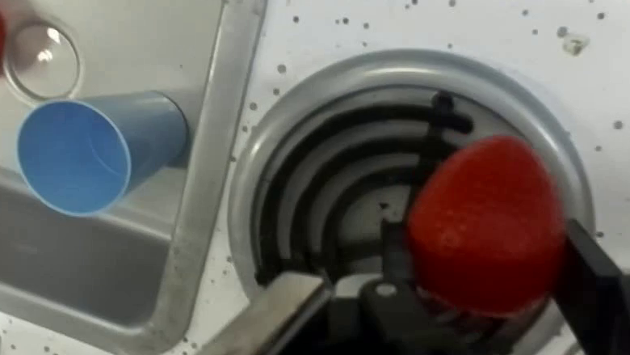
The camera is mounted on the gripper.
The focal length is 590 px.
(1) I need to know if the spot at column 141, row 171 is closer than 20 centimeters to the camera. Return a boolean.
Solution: False
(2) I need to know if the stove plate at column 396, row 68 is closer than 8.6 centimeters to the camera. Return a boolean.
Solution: False
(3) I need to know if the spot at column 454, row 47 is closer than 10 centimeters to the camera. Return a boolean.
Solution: False
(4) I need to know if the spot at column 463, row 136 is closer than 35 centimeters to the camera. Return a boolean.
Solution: True
